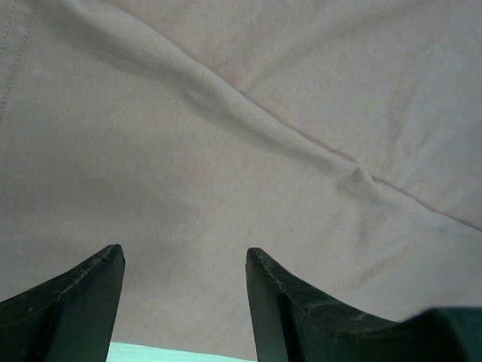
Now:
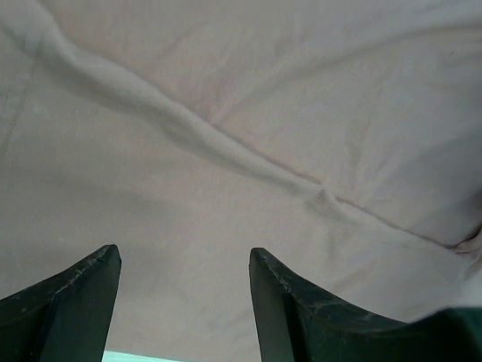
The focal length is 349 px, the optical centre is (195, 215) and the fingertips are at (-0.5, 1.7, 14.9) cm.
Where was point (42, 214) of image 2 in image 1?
[45, 195]
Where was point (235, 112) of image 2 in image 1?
[265, 77]
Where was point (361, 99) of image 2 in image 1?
[406, 64]
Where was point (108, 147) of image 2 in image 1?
[119, 117]
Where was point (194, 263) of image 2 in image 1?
[213, 249]
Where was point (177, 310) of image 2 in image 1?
[194, 300]
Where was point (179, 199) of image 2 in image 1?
[198, 178]
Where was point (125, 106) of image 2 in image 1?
[139, 66]
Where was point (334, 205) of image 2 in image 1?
[369, 185]
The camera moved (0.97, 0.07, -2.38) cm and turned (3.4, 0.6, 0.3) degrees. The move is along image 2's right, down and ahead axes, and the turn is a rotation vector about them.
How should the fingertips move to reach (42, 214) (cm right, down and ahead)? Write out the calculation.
Match in image 1: (45, 195)
Lens distortion: small
Corrected for the turn = (45, 195) rotated by (-3.4, -0.6, -0.3) degrees = (41, 216)
Disparity in y = 216 − 214 = 2 px, too small to triangulate
Depth by eye ≈ 19.3 cm
Right of the camera = (x − centre x) × depth / focal length = (42 − 195) × 19.3 / 349 = -8.5 cm
Down from the camera = (y − centre y) × depth / focal length = (214 − 215) × 19.3 / 349 = -0.1 cm
From the fingertips = (right, down, depth) − fingertips = (-8.5, -0.1, 19.3) − (-0.5, 1.7, 14.9) = (-8.0, -1.8, 4.4) cm
Between the fingers? no
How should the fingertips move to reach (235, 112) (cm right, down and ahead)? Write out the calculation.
Match in image 1: (265, 77)
Lens distortion: small
Corrected for the turn = (265, 77) rotated by (-3.4, -0.6, -0.3) degrees = (259, 100)
Disparity in x = 259 − 235 = 24 px
Pixels from centre = 259 − 195 = 64 px
Depth = (focal length × move right − pixels from centre × move ahead) / disparity = (349 × 0.97 − 64 × (-2.38)) / 24 = (338.53 − (-152.32)) / 24 = 490.85 / 24 = 20.5 cm
Right of the camera = (x − centre x) × depth / focal length = (235 − 195) × 20.5 / 349 = 2.3 cm
Down from the camera = (y − centre y) × depth / focal length = (112 − 215) × 20.5 / 349 = -6.1 cm
From the fingertips = (right, down, depth) − fingertips = (2.3, -6.1, 20.5) − (-0.5, 1.7, 14.9) = (2.8, -7.8, 5.6) cm
Between the fingers? no
